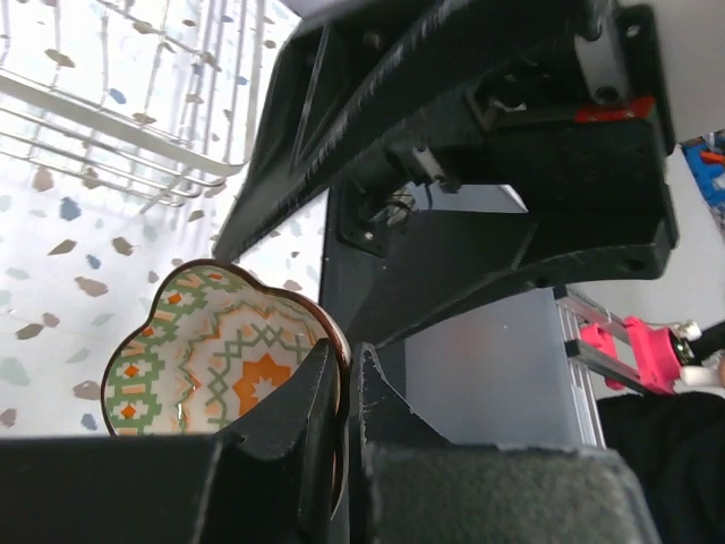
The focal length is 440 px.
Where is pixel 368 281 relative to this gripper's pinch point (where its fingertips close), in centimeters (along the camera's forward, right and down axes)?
(34.5, 0.7, -1.8)

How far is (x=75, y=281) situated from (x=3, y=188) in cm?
7.5

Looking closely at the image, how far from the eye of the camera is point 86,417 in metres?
0.27

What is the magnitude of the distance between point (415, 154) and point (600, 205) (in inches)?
2.88

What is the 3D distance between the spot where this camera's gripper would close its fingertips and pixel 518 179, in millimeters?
86

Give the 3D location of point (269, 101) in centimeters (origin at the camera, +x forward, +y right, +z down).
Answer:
(14.6, -3.4, -5.8)

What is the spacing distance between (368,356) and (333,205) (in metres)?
0.39

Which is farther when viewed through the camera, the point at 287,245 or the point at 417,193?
the point at 417,193

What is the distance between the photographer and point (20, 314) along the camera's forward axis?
0.27 m

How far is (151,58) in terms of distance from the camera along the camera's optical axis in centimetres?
41.0

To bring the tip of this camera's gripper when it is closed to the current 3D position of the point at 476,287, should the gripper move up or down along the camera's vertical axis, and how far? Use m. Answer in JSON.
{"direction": "up", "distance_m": 0.020}

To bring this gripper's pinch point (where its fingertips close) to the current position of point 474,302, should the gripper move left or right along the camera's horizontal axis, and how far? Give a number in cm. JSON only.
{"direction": "right", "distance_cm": 4.8}

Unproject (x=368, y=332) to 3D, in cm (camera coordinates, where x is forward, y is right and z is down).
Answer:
(18.0, 0.0, 2.3)

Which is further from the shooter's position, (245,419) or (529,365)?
(529,365)

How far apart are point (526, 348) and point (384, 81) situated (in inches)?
25.35

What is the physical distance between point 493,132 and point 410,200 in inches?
17.62

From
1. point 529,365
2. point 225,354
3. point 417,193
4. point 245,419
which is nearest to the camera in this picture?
point 245,419

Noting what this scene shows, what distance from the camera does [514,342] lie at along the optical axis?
2.178ft

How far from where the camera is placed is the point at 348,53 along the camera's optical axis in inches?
5.42

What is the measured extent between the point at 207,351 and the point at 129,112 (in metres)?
0.30

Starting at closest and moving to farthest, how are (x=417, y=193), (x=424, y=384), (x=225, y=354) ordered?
1. (x=225, y=354)
2. (x=424, y=384)
3. (x=417, y=193)

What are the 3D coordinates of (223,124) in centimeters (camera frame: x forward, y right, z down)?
(44.2, -14.7, -15.2)

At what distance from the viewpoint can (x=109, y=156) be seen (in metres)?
0.35

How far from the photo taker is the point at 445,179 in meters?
0.19

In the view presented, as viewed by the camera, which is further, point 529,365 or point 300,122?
point 529,365

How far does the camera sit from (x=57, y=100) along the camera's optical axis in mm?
228

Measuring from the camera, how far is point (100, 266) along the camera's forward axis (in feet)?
1.02
